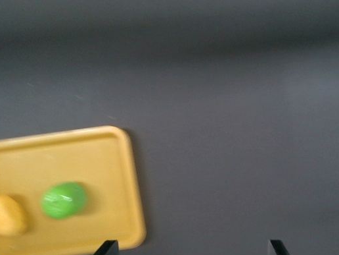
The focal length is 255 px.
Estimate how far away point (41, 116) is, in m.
0.534
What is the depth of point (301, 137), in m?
0.567
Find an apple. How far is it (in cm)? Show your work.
Location: (64, 200)
Endpoints: (58, 184), (69, 216)
Size in the image = sqrt((69 - 58)^2 + (216 - 184)^2) = 34 px
Actual size: about 7.1 cm
Distance = focal length * actual size / size in the image = 255 * 7.1 / 34 = 53.2 cm
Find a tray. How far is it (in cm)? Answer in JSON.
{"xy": [79, 141], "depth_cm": 54.5}
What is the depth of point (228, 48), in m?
0.541
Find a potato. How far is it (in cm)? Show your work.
Location: (6, 215)
Endpoints: (10, 197), (10, 236)
Size in the image = 236 - 197 = 39 px
Actual size: about 8.1 cm
Distance = focal length * actual size / size in the image = 255 * 8.1 / 39 = 53.0 cm
